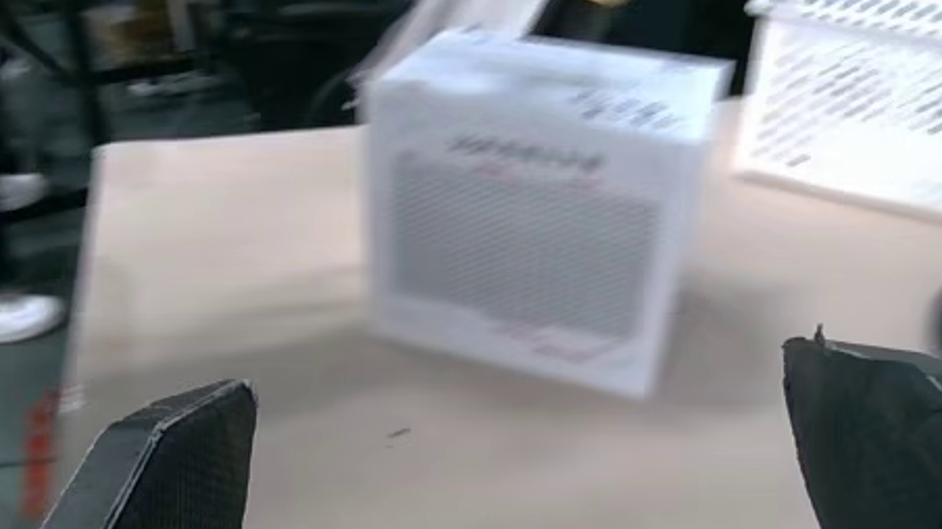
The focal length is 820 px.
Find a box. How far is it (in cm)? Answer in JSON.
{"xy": [536, 205], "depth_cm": 38.5}
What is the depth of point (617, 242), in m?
0.374
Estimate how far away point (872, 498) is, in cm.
8.2
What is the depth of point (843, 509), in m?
0.088
